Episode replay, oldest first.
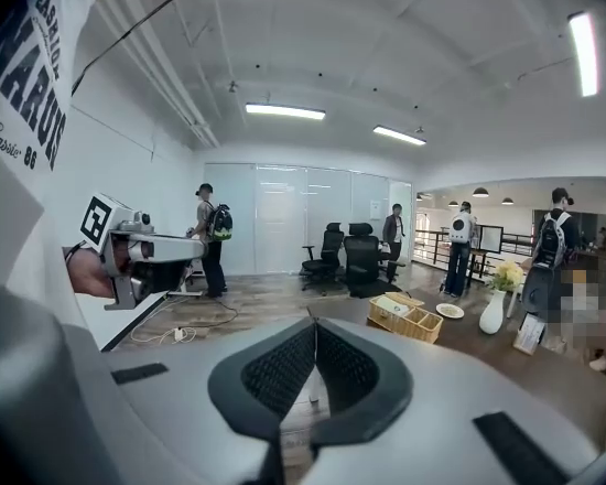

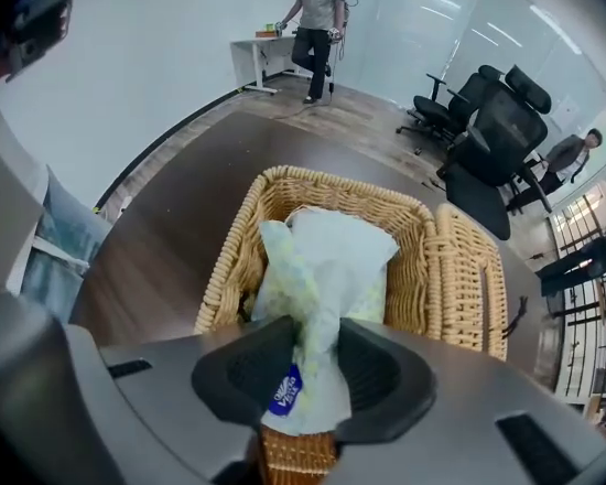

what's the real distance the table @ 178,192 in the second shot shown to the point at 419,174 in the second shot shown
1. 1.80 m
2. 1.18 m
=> 1
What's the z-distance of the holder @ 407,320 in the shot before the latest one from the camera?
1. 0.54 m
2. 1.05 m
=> 1
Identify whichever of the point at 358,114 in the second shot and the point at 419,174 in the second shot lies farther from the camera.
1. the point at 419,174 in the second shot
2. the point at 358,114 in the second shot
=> 2
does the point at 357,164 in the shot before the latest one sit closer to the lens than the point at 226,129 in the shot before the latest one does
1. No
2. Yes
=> 1
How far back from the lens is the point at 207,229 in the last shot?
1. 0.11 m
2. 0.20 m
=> 2
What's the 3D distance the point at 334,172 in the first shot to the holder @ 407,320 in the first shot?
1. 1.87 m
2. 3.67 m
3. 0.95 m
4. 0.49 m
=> 2
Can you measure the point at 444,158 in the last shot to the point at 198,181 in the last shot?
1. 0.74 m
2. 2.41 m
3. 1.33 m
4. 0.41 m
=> 2
